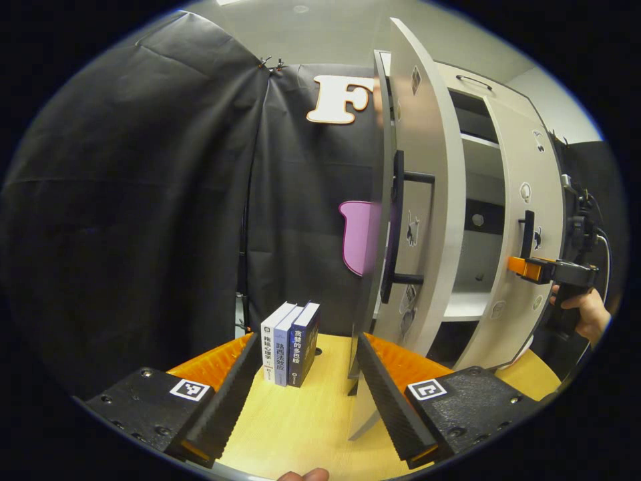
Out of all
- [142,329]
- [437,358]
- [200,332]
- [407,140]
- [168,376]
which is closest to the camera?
[168,376]

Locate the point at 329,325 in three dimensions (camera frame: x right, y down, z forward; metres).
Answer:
(0.039, 0.383, 0.787)

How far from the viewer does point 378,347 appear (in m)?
0.119

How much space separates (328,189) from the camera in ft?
2.305

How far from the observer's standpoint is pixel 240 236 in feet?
2.146

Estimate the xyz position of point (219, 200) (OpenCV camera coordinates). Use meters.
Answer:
(-0.300, -0.138, 0.575)

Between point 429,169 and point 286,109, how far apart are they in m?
0.749

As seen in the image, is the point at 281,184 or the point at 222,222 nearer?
the point at 222,222

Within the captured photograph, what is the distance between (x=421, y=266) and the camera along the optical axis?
17.3 cm

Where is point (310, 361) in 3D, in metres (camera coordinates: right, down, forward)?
(-0.025, 0.428, 0.566)

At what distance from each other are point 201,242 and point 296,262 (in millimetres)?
338

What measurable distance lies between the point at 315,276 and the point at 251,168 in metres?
0.485

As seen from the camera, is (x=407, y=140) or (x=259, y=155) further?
(x=259, y=155)

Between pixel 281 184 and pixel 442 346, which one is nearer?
pixel 442 346

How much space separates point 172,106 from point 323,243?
26.47 inches

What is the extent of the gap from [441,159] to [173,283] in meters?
0.630

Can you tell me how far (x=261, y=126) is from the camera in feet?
2.106

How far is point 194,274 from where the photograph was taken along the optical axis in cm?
54.7

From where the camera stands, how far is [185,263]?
1.671ft

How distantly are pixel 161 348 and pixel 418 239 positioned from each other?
70.1 cm

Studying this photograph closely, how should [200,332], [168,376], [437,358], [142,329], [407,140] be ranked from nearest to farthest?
[168,376] < [407,140] < [142,329] < [437,358] < [200,332]

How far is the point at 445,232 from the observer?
0.128 meters

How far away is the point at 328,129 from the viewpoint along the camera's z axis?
66.7cm
